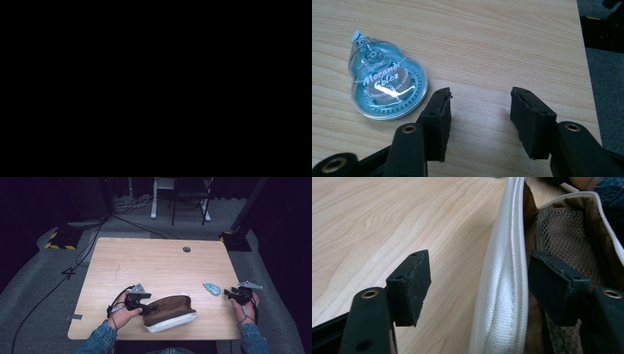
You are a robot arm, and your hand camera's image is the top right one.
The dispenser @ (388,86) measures 2.5 in across.
